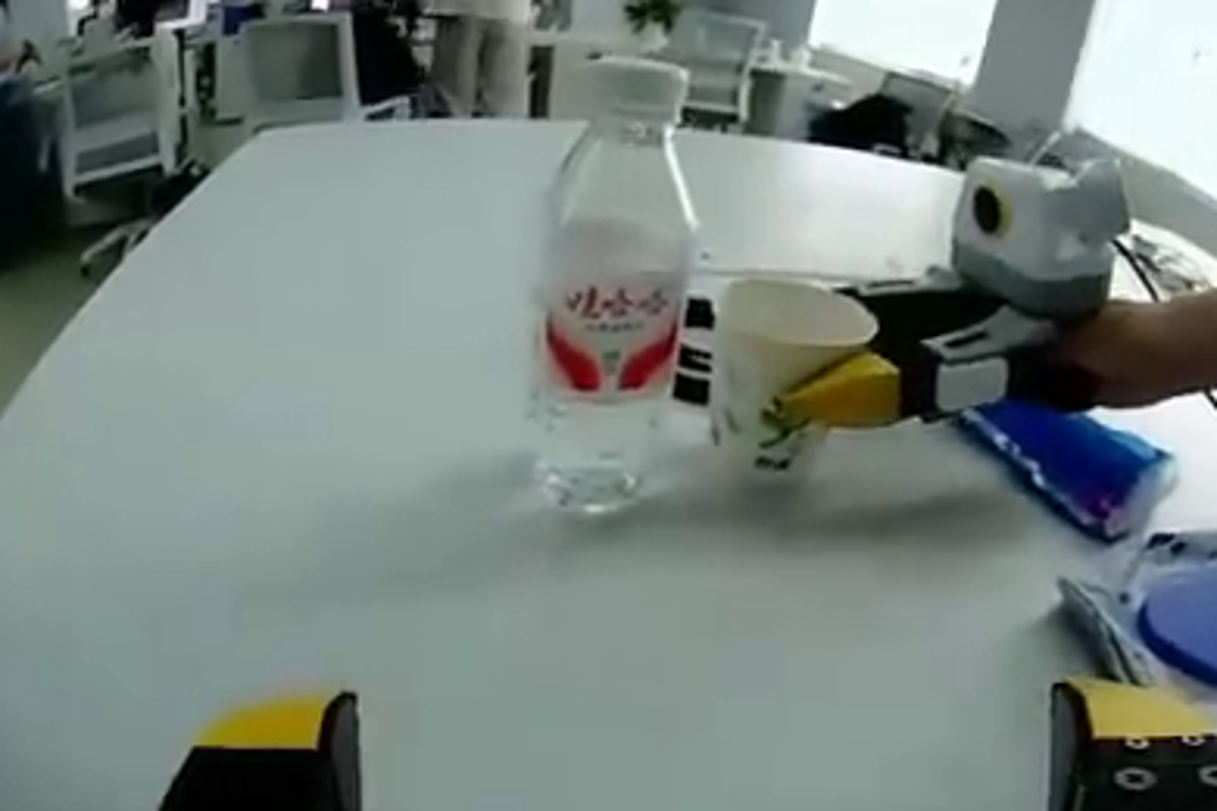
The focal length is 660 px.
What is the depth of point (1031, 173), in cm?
25.5
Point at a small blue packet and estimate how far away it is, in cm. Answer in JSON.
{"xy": [1103, 475], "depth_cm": 32.5}
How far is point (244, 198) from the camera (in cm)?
52.9
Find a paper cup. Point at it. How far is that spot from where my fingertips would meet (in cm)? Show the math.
Where the fingertips would meet: pixel (673, 671), depth ≈ 12.4 cm
Paper cup: pixel (784, 332), depth ≈ 28.7 cm
Ahead = object depth − fingertip depth = 28.7 − 12.4 = 16.3 cm
Right of the fingertips ≈ 4.6 cm
Down from the fingertips ≈ -8.7 cm
Total distance = √(ahead² + right² + down²) = √(16.3² + 4.6² + (-8.7)²) = 19.0 cm
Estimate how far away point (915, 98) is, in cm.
256.7
